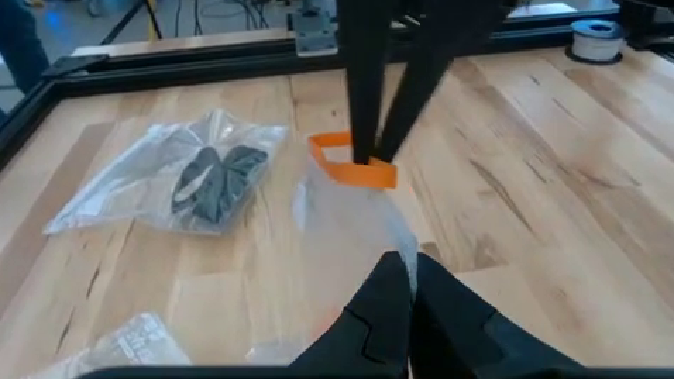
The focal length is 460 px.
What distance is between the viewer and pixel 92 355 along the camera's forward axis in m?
0.260

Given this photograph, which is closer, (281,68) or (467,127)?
(467,127)

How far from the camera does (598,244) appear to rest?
0.296m

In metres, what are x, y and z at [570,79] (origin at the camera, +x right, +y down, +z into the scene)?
(0.265, -0.125, 0.502)

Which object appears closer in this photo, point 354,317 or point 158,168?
point 354,317

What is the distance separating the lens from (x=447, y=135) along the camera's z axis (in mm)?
424

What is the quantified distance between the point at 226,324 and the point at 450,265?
0.144 m

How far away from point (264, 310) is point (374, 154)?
0.168m

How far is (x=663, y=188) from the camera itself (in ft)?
1.103

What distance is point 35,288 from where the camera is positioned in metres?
0.311

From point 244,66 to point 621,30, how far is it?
46.0 cm

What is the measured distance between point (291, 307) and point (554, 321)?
0.154 metres

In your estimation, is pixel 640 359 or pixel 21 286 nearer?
pixel 640 359

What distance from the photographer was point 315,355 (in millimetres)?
60

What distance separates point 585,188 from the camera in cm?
34.5

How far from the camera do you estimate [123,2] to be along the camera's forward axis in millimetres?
3574

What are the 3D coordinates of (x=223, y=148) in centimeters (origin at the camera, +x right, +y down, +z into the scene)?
(-9.5, -3.4, 39.2)
